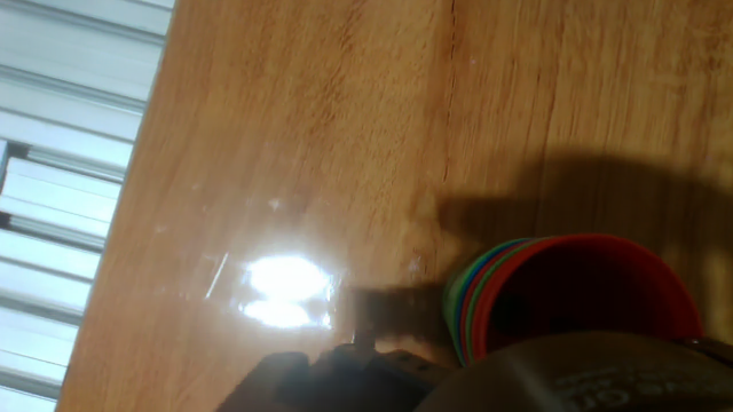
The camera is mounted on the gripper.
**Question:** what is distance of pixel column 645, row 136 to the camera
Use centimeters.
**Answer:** Approximately 33.8 cm.

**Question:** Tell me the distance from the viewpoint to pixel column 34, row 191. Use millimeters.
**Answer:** Approximately 324 mm.

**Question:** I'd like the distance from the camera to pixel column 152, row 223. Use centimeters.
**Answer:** Approximately 32.3 cm.

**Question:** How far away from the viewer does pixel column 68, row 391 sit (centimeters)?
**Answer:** Approximately 31.2 cm.

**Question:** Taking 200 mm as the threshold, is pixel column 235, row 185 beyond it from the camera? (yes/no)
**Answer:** Yes.

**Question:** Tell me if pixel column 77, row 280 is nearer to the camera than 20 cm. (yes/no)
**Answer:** No.

